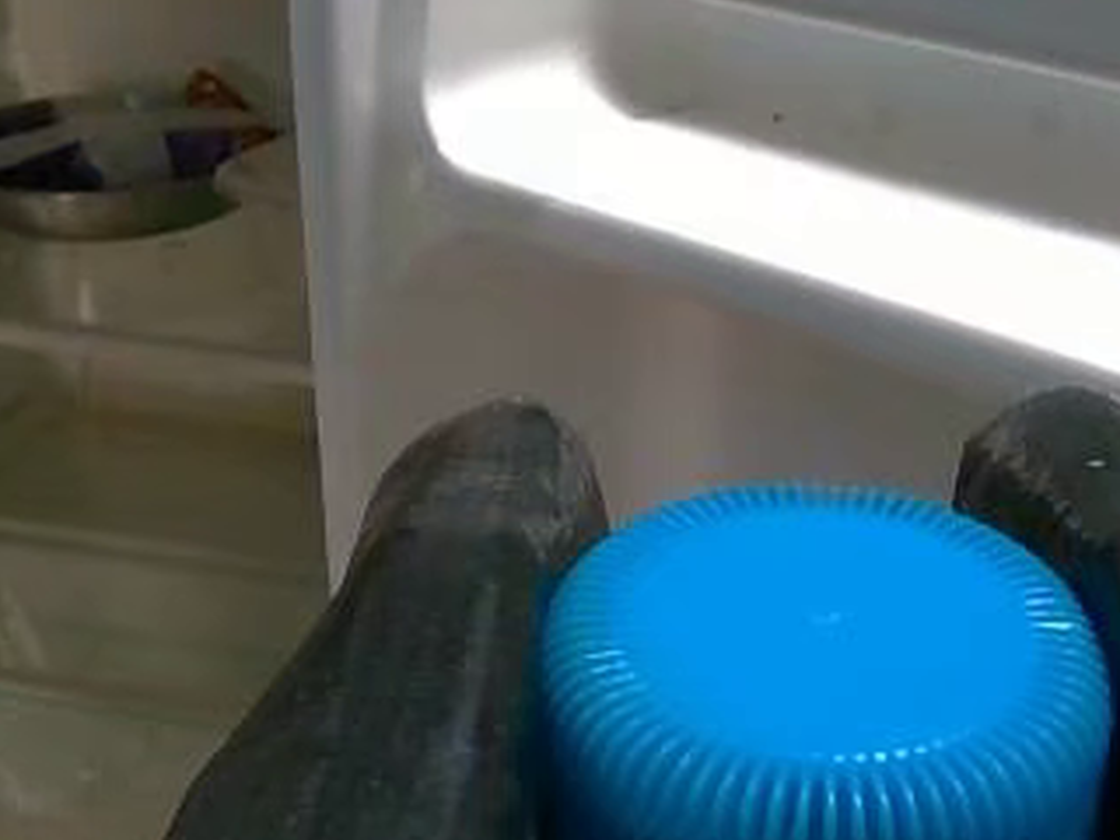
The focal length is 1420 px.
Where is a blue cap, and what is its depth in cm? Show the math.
Position in the image: (824, 701)
Edge pixels: (551, 778), (1097, 778)
Size in the image = 1097 − 551 = 546 px
Real size ≈ 2.6 cm
Depth = focal length × real size / size in the image = 1420 × 2.6 / 546 = 6.8 cm
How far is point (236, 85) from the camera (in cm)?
75.0
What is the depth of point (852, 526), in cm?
7.9
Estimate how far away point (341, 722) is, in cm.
6.2
